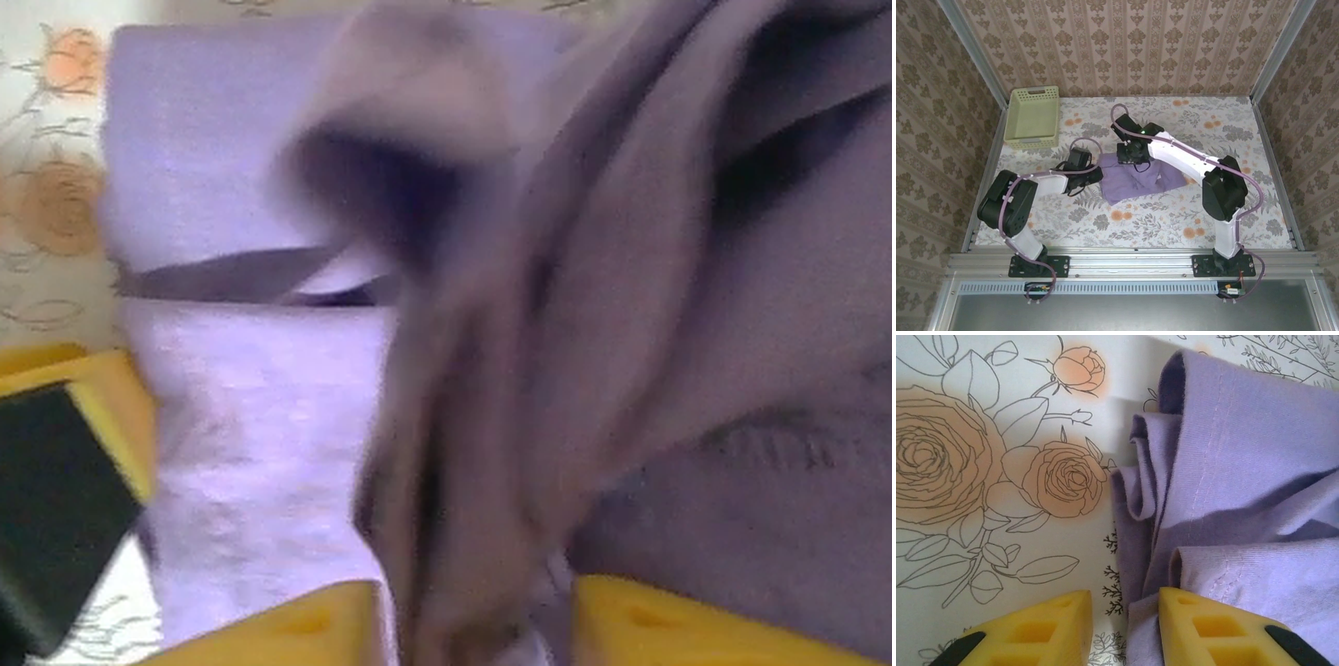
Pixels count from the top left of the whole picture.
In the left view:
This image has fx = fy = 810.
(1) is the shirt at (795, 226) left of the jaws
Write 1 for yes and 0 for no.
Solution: 0
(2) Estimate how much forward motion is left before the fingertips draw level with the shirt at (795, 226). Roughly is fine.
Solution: 7 cm
